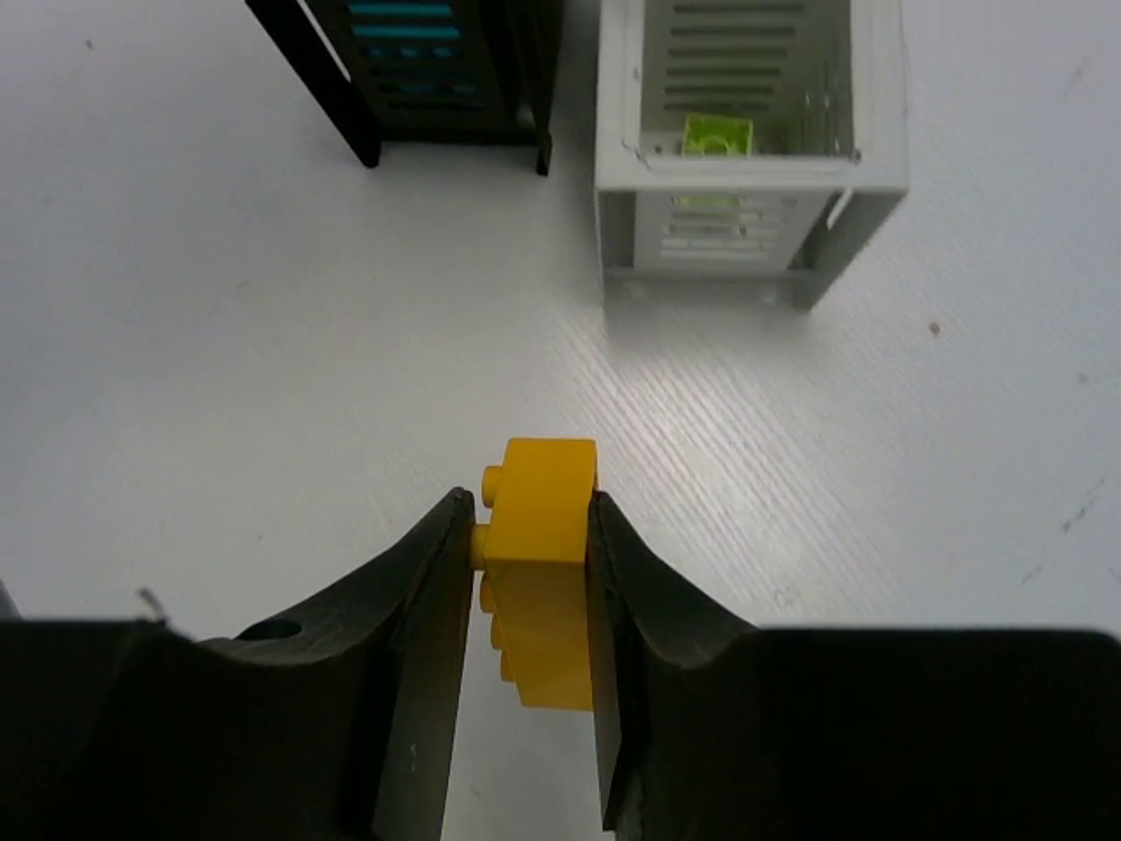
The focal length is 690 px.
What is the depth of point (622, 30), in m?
0.25
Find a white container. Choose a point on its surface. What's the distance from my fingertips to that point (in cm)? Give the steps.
Where the fingertips would meet: at (531, 507), depth ≈ 14.9 cm
White container: at (815, 69), depth ≈ 28.4 cm
Ahead = object depth − fingertip depth = 28.4 − 14.9 = 13.5 cm
Right of the fingertips ≈ 11.2 cm
Down from the fingertips ≈ -16.8 cm
Straight-line distance = √(ahead² + right² + down²) = √(13.5² + 11.2² + (-16.8)²) = 24.3 cm
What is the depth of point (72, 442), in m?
0.38
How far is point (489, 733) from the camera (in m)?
0.34
